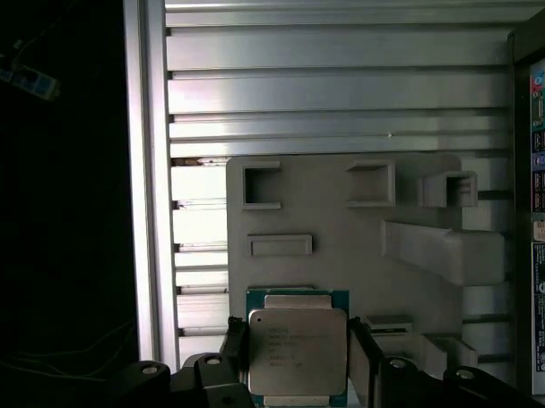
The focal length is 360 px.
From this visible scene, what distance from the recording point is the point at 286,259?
1.056 ft

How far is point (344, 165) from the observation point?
1.059 ft

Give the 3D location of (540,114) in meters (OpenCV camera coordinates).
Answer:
(0.231, -0.078, 0.304)

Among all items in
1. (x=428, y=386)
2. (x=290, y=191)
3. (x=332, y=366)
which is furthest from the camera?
(x=290, y=191)

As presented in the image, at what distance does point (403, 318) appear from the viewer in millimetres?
319

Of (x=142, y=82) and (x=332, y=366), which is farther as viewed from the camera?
(x=142, y=82)

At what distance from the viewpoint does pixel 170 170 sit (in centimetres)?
32.8

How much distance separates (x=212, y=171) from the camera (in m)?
0.328

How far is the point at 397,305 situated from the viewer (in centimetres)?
32.7

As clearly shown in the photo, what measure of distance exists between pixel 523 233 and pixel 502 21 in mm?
199

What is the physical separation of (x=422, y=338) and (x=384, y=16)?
301 millimetres

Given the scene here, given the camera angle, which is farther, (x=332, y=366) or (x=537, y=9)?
(x=537, y=9)

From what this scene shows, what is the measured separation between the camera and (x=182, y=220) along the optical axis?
328 mm

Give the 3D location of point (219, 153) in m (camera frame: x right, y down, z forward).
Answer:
(-0.049, -0.046, 0.329)

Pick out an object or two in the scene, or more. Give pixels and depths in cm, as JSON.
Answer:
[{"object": "cpu", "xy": [298, 358], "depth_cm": 14.9}, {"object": "grey holder plate", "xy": [349, 235], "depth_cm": 32.3}]

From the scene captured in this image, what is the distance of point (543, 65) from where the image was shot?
0.985ft

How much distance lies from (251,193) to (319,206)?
63 mm

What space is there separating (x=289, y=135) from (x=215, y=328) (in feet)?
0.633
